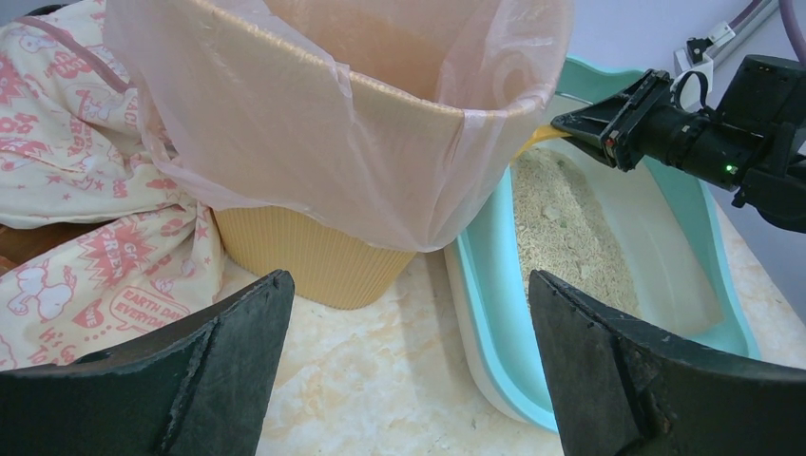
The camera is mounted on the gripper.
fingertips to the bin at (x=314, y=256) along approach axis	4.8 in
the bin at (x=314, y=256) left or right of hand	left
